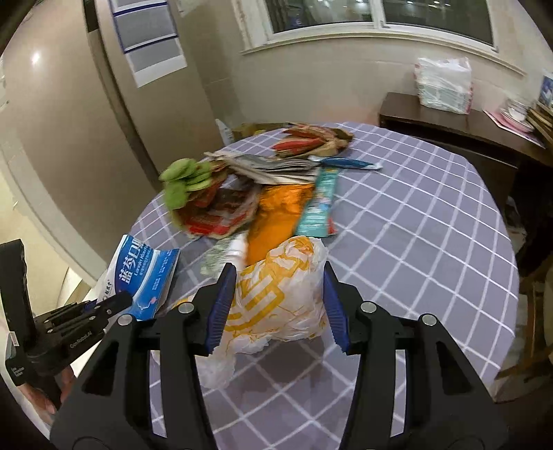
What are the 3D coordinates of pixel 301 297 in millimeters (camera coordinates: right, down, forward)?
(12, 44, 106)

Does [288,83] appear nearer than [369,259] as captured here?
No

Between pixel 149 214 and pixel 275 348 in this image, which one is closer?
pixel 275 348

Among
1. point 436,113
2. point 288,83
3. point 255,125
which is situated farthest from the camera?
point 255,125

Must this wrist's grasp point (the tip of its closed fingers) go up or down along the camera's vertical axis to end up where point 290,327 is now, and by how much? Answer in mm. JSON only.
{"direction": "down", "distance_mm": 28}

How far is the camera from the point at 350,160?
28.5 centimetres

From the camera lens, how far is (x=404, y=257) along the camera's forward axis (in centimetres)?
17.5

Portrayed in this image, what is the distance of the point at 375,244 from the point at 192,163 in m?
0.199

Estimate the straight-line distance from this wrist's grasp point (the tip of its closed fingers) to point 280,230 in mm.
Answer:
75

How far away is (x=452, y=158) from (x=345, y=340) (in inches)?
14.22

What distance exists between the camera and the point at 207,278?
0.676 feet

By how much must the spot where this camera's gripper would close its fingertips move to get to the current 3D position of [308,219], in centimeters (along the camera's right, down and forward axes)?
(2.6, -3.1, 7.3)

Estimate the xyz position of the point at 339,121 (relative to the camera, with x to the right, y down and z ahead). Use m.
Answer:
(0.346, -0.532, 1.116)

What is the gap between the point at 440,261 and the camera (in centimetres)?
16.0

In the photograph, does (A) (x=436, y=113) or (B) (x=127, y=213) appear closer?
(A) (x=436, y=113)

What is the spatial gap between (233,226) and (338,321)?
0.164 metres

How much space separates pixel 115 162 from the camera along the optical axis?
0.654 metres

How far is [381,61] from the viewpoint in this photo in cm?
74.0

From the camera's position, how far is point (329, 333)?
0.145m

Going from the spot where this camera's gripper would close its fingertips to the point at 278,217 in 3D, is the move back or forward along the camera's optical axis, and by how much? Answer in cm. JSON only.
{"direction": "forward", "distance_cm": 8.3}

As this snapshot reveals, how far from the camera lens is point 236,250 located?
20.0cm

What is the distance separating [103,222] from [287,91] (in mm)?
1200

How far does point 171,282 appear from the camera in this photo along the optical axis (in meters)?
0.210

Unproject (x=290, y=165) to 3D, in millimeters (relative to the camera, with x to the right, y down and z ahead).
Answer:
(13, -56, 243)

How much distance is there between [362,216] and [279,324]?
16.0cm

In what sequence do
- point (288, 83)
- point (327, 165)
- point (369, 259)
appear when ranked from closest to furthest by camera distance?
point (369, 259)
point (327, 165)
point (288, 83)

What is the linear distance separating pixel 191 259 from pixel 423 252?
0.825 feet
